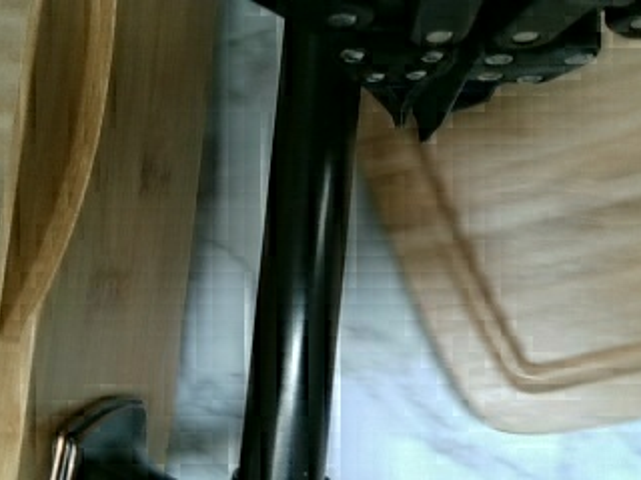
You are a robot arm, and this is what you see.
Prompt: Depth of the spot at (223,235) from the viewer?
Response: 24.7 cm

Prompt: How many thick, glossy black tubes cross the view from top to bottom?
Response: Just one.

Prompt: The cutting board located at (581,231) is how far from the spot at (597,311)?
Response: 2.8 cm

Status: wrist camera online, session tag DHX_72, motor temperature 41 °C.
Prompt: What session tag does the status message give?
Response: The session tag is DHX_72.

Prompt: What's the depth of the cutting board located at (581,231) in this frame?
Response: 22.0 cm

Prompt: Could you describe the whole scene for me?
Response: A glossy black tube runs from top to bottom in front of a pale, marble-patterned surface, with dark riveted gripper parts at the top right. Light wooden boards lie on both sides, and the one on the right has a groove near its edge. A black object with a shiny metal edge is partly visible at the bottom left.

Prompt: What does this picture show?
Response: It shows a close view of wooden boards on a marble-patterned surface, with a shiny black tube and dark gripper parts in front.

